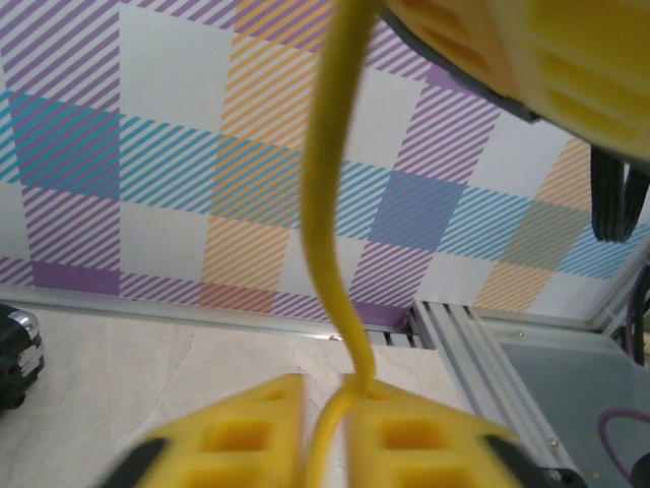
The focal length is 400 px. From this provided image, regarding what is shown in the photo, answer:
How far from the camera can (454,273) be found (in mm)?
498

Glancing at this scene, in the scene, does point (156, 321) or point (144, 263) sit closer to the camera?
point (156, 321)

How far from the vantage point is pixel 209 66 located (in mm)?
338

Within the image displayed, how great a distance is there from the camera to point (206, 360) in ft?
1.163

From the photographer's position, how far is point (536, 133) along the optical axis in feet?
1.335

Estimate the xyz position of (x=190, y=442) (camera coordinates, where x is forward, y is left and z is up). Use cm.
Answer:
(6.3, 2.1, -3.1)

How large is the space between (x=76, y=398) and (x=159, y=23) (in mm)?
297

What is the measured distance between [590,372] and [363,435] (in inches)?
21.10

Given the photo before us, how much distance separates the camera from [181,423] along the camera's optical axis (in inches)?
2.70

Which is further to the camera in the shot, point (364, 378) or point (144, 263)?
point (144, 263)

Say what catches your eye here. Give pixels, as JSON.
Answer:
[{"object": "yellow cable", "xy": [330, 203]}]

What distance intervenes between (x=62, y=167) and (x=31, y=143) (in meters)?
0.030

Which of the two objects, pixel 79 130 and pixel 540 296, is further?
pixel 540 296

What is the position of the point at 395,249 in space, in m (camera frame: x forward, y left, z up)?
(0.466, -0.089, -0.005)

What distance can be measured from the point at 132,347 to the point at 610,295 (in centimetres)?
59.9

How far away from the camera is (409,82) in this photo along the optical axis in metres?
0.365

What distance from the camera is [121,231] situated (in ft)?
1.354

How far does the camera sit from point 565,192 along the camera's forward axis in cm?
45.0
